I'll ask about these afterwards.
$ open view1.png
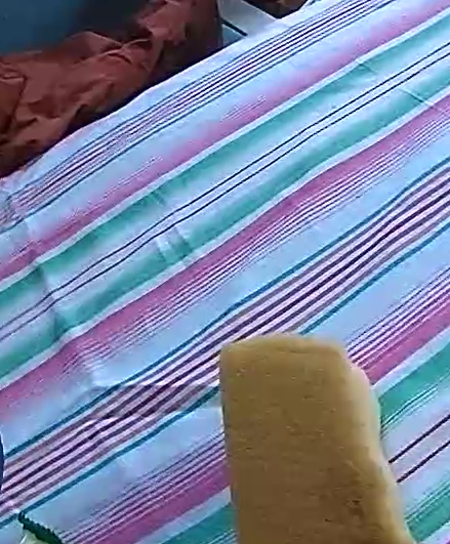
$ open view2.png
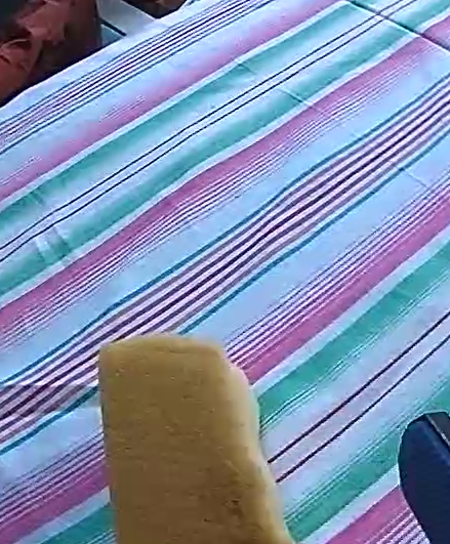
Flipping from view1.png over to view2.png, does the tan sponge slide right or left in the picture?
left
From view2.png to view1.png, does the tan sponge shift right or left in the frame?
right
